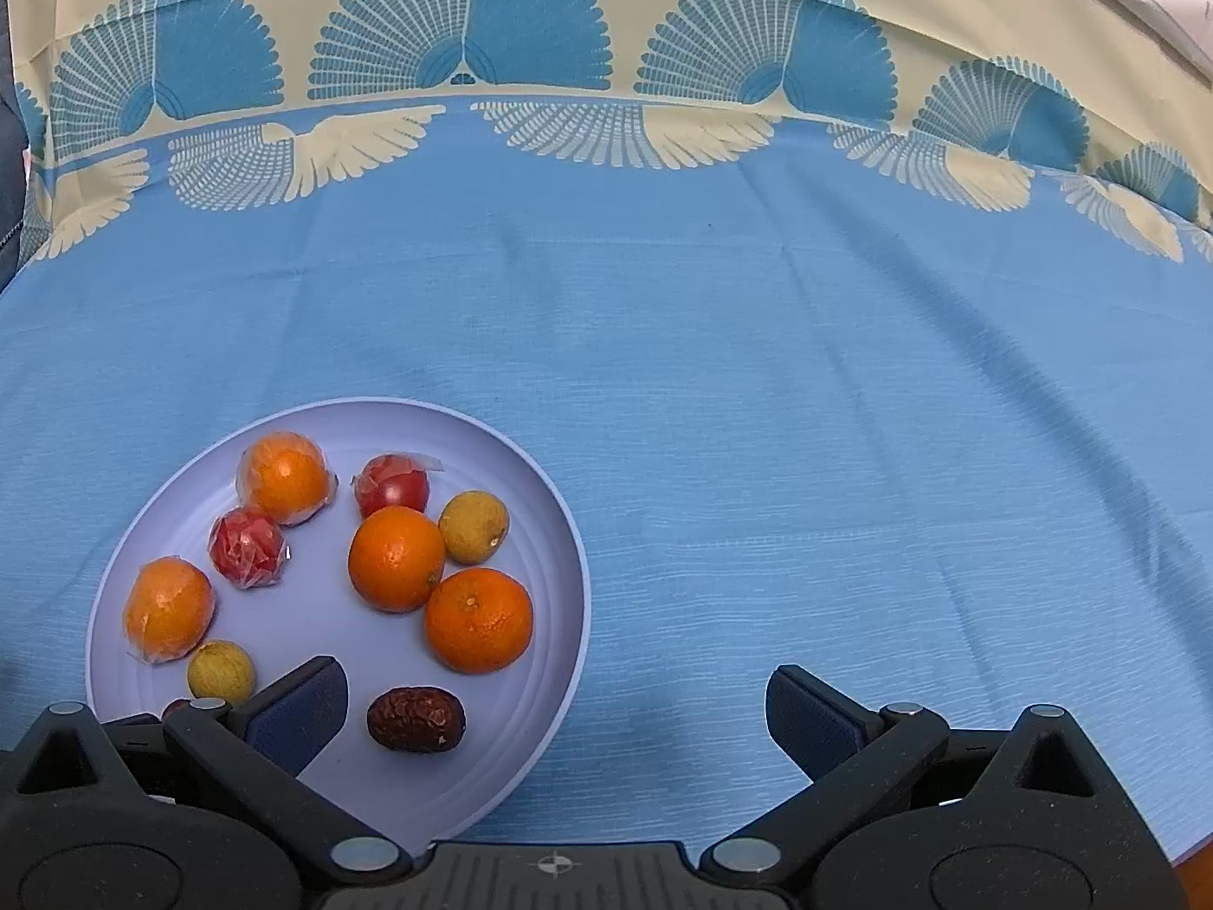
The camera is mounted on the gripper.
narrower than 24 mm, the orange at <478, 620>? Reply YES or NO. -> NO
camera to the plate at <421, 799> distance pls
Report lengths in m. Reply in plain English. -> The camera is separated from the plate at <421, 799> by 0.193 m.
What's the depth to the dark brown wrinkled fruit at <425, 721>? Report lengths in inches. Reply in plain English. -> In this image, the depth of the dark brown wrinkled fruit at <425, 721> is roughly 7.7 in.
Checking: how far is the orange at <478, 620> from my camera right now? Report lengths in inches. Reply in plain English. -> The z-distance from the camera to the orange at <478, 620> is 8.1 in.
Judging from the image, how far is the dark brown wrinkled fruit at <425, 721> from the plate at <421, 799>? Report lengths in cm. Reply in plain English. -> distance from the dark brown wrinkled fruit at <425, 721> to the plate at <421, 799> is roughly 2.7 cm
